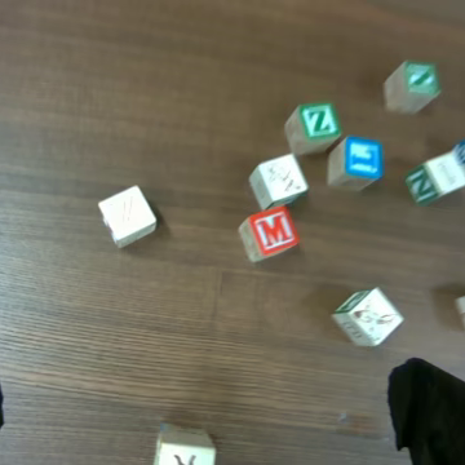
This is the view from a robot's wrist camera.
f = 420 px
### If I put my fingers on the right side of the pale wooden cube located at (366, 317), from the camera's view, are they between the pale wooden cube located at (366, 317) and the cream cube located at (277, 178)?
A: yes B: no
B

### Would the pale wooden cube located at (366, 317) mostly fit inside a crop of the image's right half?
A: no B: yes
B

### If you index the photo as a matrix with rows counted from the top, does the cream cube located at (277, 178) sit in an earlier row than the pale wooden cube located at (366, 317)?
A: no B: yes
B

